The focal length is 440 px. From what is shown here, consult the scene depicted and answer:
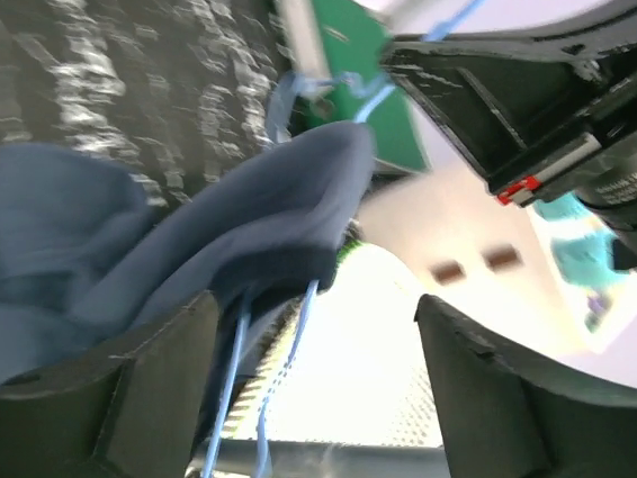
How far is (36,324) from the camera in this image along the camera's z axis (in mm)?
329

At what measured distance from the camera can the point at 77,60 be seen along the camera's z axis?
1.519 feet

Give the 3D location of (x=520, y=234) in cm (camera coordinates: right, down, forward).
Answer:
(23.6, -0.5, 50.7)

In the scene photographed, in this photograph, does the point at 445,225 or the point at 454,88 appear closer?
the point at 454,88

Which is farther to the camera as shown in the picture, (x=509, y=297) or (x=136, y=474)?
(x=509, y=297)

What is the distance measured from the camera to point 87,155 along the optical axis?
15.27 inches

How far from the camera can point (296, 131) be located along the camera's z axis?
64.8cm

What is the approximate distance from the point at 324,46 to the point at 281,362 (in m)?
0.448

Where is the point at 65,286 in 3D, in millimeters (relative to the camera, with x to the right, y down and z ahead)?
(-201, 38, 349)

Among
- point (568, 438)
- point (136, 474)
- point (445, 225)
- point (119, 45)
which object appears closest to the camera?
point (568, 438)

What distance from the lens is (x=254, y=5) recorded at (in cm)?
66.9

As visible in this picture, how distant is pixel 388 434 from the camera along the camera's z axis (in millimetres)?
554

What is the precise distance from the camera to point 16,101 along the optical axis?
16.25 inches

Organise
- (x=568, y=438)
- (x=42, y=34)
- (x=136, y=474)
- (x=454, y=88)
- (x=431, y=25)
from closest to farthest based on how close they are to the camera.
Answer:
1. (x=568, y=438)
2. (x=136, y=474)
3. (x=454, y=88)
4. (x=42, y=34)
5. (x=431, y=25)

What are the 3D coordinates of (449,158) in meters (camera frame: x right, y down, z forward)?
(0.281, -0.173, 0.936)

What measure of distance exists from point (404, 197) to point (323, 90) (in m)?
0.197

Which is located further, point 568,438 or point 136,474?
point 136,474

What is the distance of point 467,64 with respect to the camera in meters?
0.196

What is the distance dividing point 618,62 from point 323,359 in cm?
45.3

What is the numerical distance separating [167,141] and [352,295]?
31.3cm

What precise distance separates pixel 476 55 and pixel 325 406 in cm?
44.8

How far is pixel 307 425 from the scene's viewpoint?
1.670 ft

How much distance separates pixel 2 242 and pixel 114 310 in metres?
0.107
